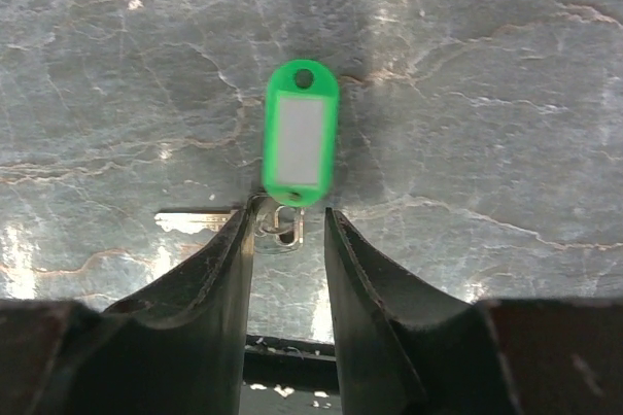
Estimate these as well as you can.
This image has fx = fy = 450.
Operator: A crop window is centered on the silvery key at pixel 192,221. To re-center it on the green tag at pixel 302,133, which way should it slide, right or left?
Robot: right
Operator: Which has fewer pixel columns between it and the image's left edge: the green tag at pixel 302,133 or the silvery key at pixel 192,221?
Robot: the silvery key
